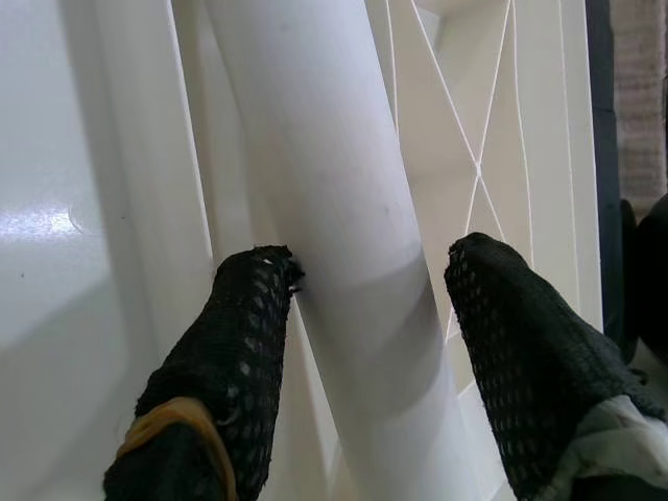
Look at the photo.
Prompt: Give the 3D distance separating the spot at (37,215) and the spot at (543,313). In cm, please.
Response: 10.9 cm

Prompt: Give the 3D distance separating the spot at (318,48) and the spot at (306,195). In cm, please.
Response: 3.0 cm

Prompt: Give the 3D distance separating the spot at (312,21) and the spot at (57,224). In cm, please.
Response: 7.6 cm

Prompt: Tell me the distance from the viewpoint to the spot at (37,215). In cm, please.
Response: 9.9 cm

